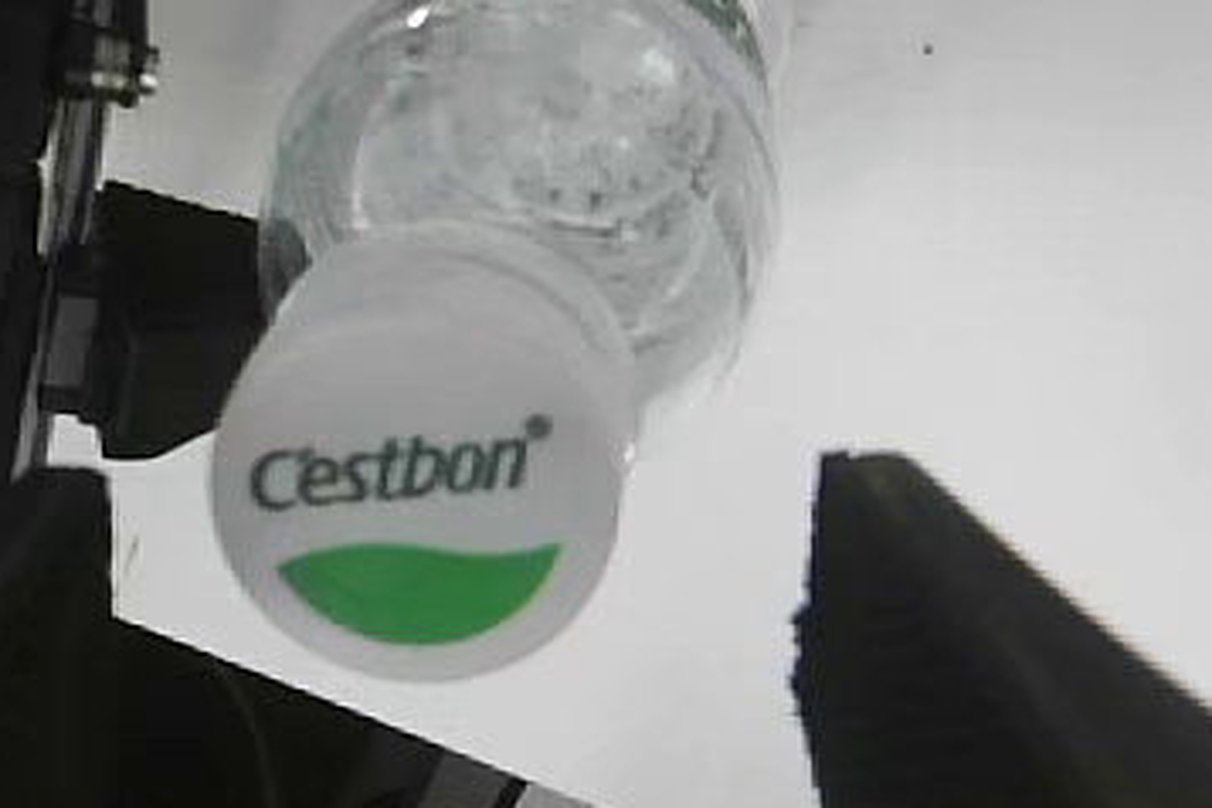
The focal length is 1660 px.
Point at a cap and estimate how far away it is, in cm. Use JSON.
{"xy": [419, 504], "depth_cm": 12.1}
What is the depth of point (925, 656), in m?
0.094
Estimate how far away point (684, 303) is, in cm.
18.8
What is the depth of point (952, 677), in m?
0.090
